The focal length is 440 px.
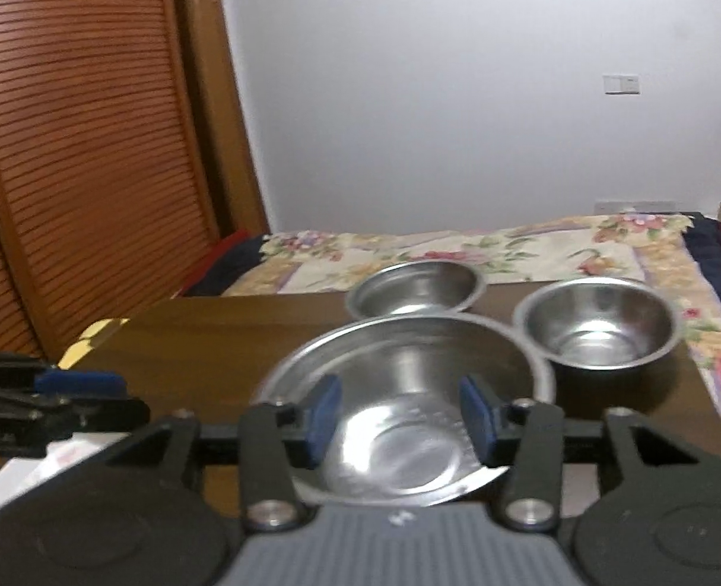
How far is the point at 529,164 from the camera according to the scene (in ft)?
6.235

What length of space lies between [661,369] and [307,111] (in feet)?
7.296

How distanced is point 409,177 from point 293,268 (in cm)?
104.3

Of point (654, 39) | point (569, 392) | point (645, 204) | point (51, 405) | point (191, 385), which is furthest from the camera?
point (645, 204)

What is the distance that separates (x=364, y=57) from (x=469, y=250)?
1264mm

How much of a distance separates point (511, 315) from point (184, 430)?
36.1 centimetres

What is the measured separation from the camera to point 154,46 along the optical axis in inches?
42.59

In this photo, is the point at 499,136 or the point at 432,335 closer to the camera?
the point at 432,335

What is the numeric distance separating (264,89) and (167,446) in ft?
8.086

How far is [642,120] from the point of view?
1.592 metres

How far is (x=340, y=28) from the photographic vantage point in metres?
1.910

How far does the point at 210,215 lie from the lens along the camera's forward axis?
1.384 m

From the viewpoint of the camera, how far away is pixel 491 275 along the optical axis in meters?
1.097

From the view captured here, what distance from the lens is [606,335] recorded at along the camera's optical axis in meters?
0.322

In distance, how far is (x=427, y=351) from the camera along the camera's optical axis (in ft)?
0.991

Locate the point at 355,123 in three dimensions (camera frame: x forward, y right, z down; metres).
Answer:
(2.118, -0.035, -0.854)

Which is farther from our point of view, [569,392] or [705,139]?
[705,139]

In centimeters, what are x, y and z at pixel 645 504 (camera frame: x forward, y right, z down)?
(5.0, 4.1, 3.2)

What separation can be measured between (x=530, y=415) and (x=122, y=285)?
1197mm

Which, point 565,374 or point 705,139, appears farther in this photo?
point 705,139

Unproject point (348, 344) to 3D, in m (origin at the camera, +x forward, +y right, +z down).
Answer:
(0.311, -0.009, 0.036)

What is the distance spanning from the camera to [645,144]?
5.352ft

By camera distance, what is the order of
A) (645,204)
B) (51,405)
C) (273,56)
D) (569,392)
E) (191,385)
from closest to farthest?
(51,405)
(569,392)
(191,385)
(645,204)
(273,56)
